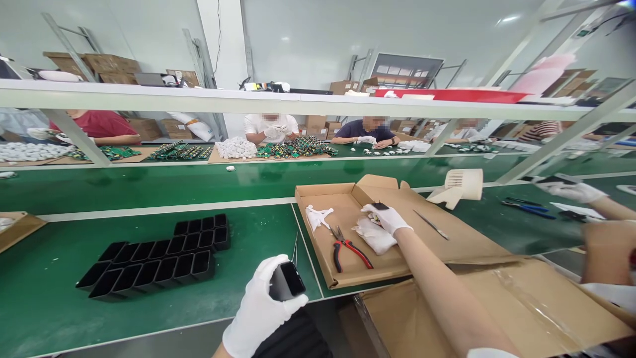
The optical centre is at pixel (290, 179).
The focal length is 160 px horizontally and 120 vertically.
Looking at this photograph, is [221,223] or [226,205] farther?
[226,205]

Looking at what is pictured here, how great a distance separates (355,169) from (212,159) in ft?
4.134

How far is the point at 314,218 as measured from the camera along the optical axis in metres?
0.515

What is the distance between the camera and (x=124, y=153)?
0.891m

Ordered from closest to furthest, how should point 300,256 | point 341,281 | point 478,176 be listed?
point 341,281 < point 300,256 < point 478,176

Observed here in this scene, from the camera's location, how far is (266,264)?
260 millimetres

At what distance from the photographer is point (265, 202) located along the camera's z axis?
2.110 feet

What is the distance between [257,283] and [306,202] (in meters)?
0.379

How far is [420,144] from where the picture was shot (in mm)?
1349

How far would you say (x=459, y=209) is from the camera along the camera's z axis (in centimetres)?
63.4

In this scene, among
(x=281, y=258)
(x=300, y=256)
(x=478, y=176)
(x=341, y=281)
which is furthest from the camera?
(x=478, y=176)

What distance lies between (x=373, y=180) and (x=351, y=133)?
2.956ft

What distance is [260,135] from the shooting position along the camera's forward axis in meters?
1.097

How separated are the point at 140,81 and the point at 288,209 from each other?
57.6 cm

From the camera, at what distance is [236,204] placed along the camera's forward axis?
61.8 cm

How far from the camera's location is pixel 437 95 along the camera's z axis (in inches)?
19.51

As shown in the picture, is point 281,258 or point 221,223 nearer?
point 281,258

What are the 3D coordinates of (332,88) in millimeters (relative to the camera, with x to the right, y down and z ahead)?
(733, -2096, 2734)

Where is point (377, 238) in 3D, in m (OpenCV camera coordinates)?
(0.240, 0.213, 0.433)

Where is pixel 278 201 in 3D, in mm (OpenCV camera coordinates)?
(-51, 116, 642)

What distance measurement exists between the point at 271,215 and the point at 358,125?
1279 millimetres

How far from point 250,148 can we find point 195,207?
557 mm

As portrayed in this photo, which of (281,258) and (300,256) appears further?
(300,256)
